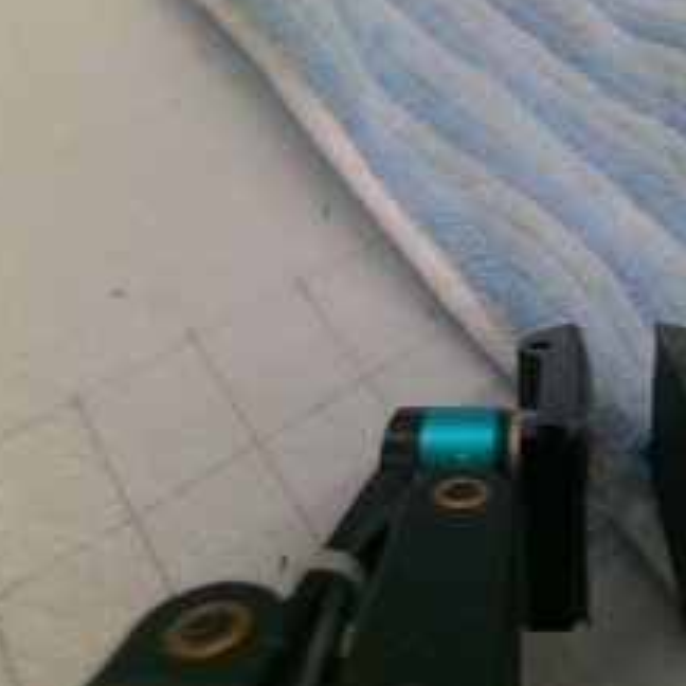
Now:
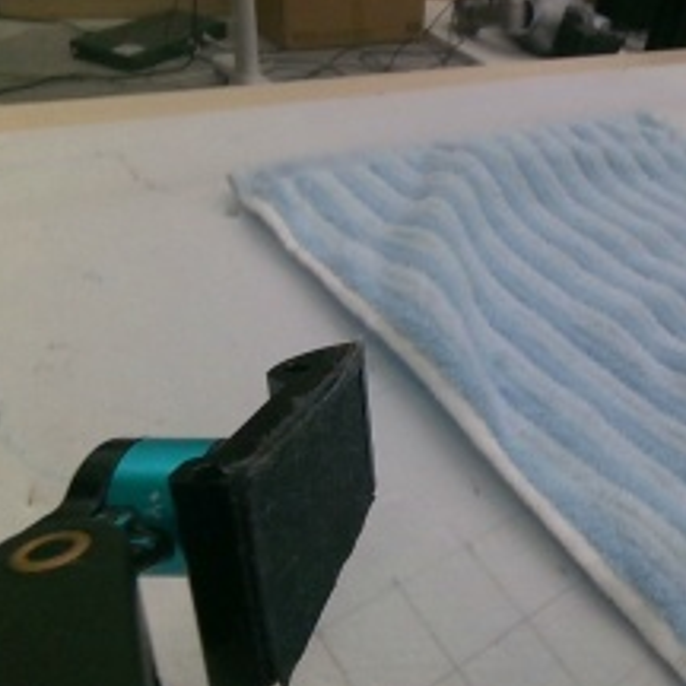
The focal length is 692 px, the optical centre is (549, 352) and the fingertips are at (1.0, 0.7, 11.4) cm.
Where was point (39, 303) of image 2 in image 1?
out of view
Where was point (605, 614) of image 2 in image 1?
[478, 369]
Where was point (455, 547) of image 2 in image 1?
[283, 287]
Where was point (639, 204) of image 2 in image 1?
out of view
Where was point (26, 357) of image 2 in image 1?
out of view
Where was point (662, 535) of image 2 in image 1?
[571, 263]
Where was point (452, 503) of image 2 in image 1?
[289, 229]
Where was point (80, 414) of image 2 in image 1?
out of view
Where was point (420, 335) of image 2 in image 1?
out of view
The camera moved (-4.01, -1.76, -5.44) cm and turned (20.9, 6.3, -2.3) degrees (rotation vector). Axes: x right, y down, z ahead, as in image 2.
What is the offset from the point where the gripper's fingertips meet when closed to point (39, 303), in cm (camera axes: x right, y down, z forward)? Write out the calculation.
In image 1: out of view, so can't triangulate
Depth by eye ≈ 20.9 cm
Right of the camera ≈ -15.6 cm
Down from the camera ≈ -1.5 cm
Offset = (right, down, depth) - fingertips = (-15.6, -1.5, 20.9) - (1.0, 0.7, 11.4) = (-16.6, -2.2, 9.5) cm
If I closed now, would that point be between the fingertips? no
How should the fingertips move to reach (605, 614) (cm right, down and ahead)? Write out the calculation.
In image 1: (478, 369)
Lens distortion: small
Without the rotation = (478, 369) rotated by (-20.9, -6.3, 2.3) degrees = (384, 634)
Shift in x = 384 - 605 = -221 px
Pixels from centre = 384 - 549 = -165 px
Depth = (focal length * move right - pixels from centre * move ahead) / shift = (692 * (-4.01) - (-165) * (-5.44)) / (-221) = (-2774.92 - 897.6) / (-221) = -3672.52 / (-221) = 16.6 cm
Right of the camera = (x - centre x) * depth / focal length = (605 - 549) * 16.6 / 692 = 1.3 cm
Down from the camera = (y - centre y) * depth / focal length = (614 - 352) * 16.6 / 692 = 6.3 cm
Offset = (right, down, depth) - fingertips = (1.3, 6.3, 16.6) - (1.0, 0.7, 11.4) = (0.3, 5.6, 5.2) cm
If I closed now, would that point be between the fingertips? no
